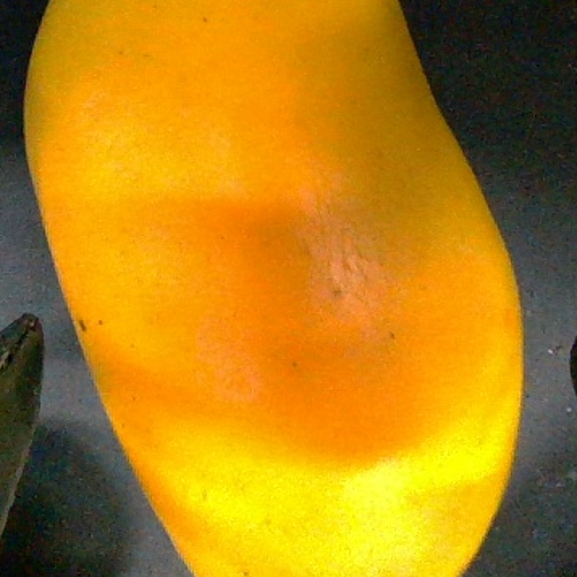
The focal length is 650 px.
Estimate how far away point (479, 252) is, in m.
0.082
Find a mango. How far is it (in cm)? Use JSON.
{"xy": [269, 207], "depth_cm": 7.5}
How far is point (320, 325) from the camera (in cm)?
7.5
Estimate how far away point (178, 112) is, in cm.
7.6
